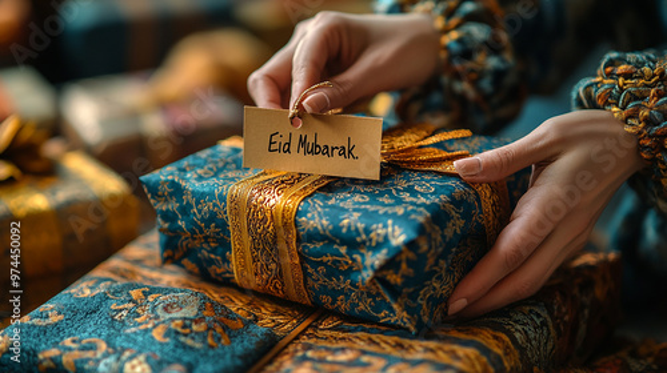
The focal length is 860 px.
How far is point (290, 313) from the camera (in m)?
0.59
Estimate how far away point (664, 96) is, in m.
0.57
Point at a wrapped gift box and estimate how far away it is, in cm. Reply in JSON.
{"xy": [331, 232], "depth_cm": 53.1}
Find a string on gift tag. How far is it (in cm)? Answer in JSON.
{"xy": [298, 103], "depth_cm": 56.8}
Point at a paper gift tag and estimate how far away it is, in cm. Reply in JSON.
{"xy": [312, 143], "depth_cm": 56.8}
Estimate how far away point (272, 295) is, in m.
0.60
